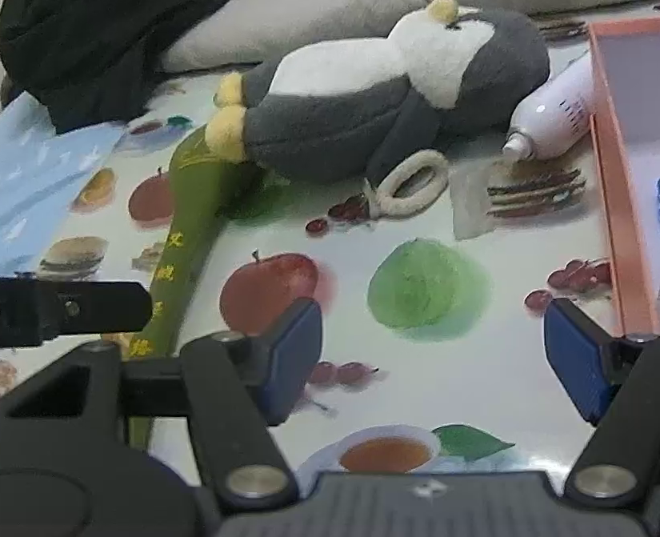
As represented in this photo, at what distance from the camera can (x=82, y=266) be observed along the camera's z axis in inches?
22.66

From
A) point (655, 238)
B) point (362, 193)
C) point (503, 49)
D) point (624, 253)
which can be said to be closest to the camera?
point (624, 253)

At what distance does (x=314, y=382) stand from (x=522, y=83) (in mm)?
309

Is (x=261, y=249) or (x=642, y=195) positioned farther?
(x=261, y=249)

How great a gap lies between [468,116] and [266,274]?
222 mm

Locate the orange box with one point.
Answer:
[616,186]

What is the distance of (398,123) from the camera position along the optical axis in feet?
1.640

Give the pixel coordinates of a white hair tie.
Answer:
(412, 186)

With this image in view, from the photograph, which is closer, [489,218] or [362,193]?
[489,218]

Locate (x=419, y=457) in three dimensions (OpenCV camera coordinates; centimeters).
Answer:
(4.8, 11.0, 33.0)

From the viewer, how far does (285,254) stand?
50.5 cm

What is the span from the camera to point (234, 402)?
3.15 inches

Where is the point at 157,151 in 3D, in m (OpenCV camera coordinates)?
(-0.216, -0.136, 0.705)

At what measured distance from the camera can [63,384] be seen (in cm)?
8.5

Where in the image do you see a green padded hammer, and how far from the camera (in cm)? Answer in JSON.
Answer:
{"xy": [192, 210], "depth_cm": 52.7}

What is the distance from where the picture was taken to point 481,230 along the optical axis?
1.495 feet

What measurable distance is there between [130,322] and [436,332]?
230 millimetres

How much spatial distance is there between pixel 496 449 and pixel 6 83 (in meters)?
1.228

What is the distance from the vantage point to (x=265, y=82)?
561 millimetres

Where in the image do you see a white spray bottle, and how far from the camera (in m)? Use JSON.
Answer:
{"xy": [556, 118], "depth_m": 0.461}

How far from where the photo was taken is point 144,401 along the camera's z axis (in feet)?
0.302
